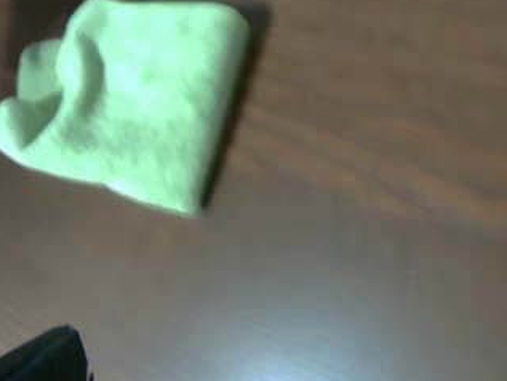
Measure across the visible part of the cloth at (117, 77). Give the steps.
Physical span ≈ 12.1 cm
Edges: (88, 181), (139, 4)
Span in pixels = sqrt((139 - 88)^2 + (181 - 4)^2) = 184 px
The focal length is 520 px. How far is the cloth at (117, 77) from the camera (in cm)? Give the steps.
Depth = focal length * physical span / span in pixels = 520 * 12.1 / 184 = 34.2 cm
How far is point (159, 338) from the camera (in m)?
0.313
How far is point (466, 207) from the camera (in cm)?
26.0
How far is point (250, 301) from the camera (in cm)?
29.4
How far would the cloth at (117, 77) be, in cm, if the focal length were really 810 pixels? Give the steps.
Depth = focal length * physical span / span in pixels = 810 * 12.1 / 184 = 53.3 cm
